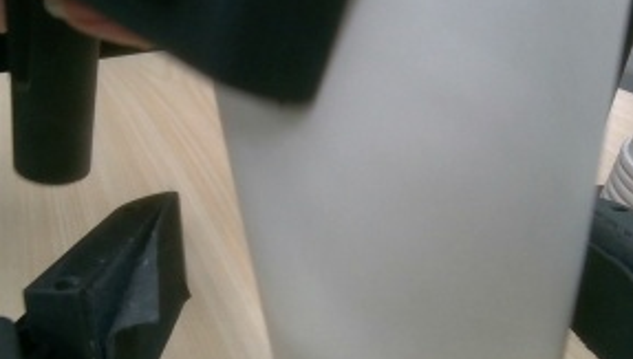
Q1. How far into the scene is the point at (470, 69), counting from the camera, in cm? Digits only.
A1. 5.8

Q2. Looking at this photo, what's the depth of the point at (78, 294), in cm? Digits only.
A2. 6.2

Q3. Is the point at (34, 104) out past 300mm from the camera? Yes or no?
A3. no

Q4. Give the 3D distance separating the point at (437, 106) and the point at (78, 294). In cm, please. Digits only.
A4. 5.2

